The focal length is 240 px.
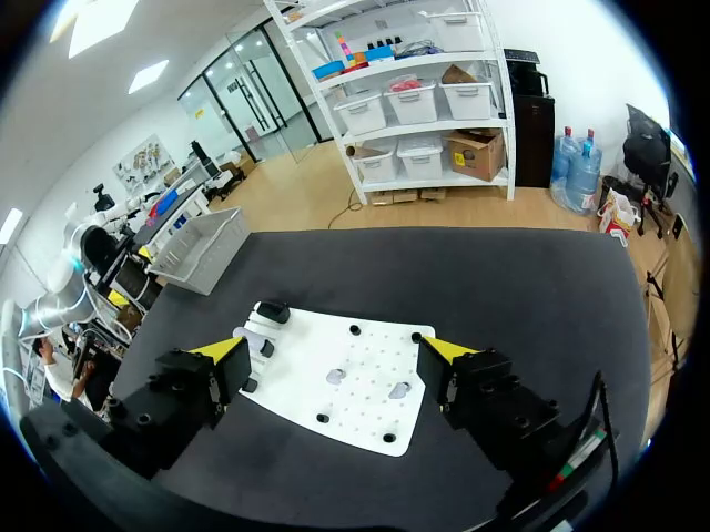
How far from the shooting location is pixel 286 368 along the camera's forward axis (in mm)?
290

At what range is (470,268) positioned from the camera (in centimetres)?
29.4

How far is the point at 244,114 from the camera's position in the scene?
3.415 m

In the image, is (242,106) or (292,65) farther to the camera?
(242,106)

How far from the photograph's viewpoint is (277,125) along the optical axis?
3.289 m

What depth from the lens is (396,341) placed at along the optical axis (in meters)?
0.264

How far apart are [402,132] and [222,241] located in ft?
4.072

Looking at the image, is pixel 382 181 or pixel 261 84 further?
pixel 261 84

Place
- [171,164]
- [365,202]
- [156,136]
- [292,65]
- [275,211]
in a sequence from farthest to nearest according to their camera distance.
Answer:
[171,164]
[156,136]
[292,65]
[275,211]
[365,202]

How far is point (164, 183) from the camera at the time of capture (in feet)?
10.943

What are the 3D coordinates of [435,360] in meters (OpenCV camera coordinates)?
(0.038, 0.041, 0.082)

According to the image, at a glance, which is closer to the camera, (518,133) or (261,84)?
(518,133)

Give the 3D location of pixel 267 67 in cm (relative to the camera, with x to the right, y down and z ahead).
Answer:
(-111.8, -292.6, 255.3)

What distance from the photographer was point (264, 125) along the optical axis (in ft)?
11.598

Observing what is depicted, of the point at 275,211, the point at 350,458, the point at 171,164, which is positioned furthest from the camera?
the point at 171,164

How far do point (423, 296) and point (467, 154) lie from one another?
1.361m

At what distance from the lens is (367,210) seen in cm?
178.1

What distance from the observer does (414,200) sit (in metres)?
1.649

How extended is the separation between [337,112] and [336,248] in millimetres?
1214

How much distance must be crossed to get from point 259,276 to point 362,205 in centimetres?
150.1

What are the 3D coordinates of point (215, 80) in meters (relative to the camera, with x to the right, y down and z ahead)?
(-2.255, -3.209, 2.836)

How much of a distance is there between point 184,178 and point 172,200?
2.370 metres

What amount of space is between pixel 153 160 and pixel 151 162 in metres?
0.065
